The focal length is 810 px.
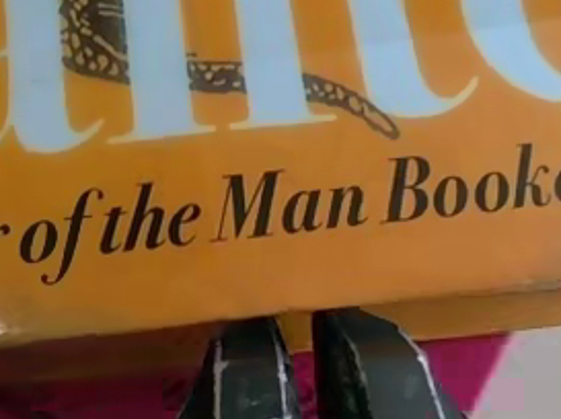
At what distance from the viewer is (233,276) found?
3.52 inches

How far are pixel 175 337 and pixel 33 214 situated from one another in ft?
0.086

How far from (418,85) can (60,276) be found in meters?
0.047

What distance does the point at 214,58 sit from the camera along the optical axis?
9.6 cm

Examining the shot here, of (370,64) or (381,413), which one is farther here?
(370,64)

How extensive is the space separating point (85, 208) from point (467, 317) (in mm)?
54

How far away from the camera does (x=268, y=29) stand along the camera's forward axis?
9.8 cm

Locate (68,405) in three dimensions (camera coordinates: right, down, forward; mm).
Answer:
(-30, 28, 111)

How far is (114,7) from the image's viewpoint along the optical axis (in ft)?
0.319

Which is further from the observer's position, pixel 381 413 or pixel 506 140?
pixel 506 140

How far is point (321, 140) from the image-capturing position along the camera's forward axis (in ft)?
0.310

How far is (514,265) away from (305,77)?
32mm

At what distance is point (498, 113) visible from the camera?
9.7 centimetres

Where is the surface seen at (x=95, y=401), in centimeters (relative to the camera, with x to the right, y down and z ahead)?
(-2.6, 2.7, 11.2)

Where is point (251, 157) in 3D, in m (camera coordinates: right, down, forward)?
(-0.003, -0.006, 0.093)

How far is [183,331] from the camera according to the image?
0.326 ft

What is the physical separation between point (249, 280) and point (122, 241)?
1.5 centimetres

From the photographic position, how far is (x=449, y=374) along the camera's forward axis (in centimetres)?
11.7

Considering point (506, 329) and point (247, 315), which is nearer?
point (247, 315)

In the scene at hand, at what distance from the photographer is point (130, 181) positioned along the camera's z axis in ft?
0.301
